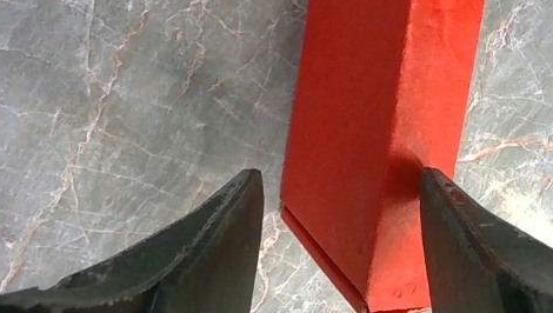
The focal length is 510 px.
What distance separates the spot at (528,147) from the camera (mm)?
Approx. 241 millimetres.
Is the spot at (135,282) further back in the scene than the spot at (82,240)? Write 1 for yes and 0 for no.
0
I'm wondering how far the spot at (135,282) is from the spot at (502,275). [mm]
Approx. 54 millimetres.
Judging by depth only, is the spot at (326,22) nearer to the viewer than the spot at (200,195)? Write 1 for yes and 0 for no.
1
